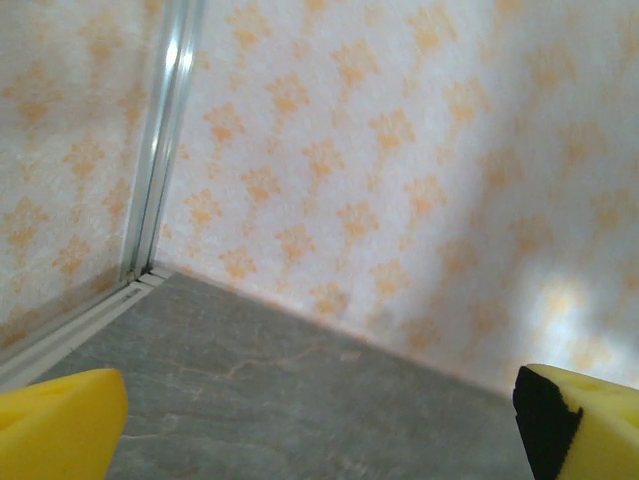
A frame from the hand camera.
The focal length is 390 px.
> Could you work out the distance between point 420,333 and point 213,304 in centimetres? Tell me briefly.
Best guess: 29.4 cm.
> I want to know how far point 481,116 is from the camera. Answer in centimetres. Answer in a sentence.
It's roughly 47.6 cm from the lens.
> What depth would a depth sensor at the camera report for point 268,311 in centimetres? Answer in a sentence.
It's roughly 55.6 cm from the lens.
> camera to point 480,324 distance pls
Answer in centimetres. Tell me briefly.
Somewhere near 54.4 cm.
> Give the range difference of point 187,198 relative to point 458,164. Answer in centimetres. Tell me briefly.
7.5 cm.
